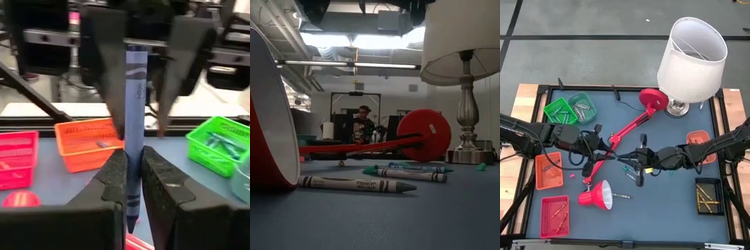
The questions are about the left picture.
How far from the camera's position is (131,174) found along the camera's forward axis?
0.332 feet

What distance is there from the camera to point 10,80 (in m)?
0.451

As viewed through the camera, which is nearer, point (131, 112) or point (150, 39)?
point (131, 112)

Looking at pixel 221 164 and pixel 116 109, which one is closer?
pixel 116 109

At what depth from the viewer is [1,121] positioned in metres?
0.542

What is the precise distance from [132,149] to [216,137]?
20.17 inches

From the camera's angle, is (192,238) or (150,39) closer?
(192,238)

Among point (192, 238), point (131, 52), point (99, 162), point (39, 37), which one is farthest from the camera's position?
point (99, 162)

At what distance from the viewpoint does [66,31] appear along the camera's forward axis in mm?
159

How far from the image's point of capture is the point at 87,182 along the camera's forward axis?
41.9 centimetres

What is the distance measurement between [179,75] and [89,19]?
0.206 ft

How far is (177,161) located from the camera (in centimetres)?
49.6

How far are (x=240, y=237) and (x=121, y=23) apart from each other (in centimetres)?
12.8

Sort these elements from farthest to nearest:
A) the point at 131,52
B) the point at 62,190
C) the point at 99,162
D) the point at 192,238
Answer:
the point at 99,162, the point at 62,190, the point at 131,52, the point at 192,238

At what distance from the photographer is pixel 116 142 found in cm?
52.6

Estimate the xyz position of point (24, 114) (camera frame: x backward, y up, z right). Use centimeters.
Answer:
(-59.7, 2.7, -27.4)

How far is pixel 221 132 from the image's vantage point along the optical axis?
1.891ft

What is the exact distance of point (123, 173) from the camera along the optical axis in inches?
3.11

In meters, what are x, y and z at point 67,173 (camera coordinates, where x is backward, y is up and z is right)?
(-0.436, -0.095, -0.113)

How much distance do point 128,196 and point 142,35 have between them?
11.2cm

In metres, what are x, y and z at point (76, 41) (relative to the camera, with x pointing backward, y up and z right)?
(-0.159, 0.060, -0.035)

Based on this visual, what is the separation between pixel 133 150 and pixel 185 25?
0.087 meters

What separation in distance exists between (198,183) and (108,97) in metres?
0.084
